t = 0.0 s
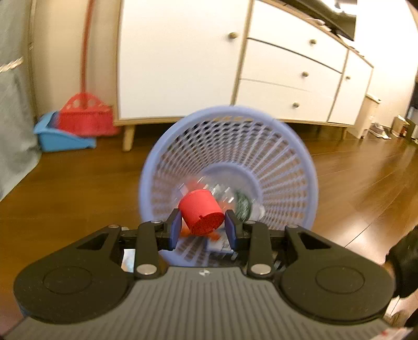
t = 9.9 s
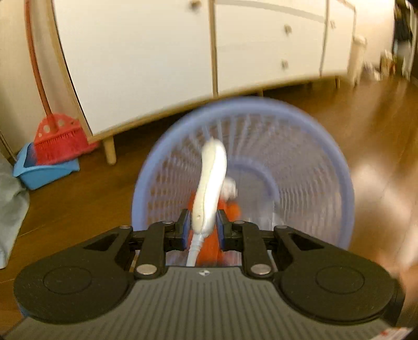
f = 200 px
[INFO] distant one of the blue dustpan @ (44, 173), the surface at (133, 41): the blue dustpan @ (44, 173)
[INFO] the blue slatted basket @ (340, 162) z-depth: 161 millimetres
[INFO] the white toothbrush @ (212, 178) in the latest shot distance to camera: 163 millimetres
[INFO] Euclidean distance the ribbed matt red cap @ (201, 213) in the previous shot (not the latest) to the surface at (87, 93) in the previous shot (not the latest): 695 millimetres
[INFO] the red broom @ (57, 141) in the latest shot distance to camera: 515 millimetres
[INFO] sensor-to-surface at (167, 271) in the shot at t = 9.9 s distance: 60 millimetres
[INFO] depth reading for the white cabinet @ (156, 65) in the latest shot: 417 millimetres
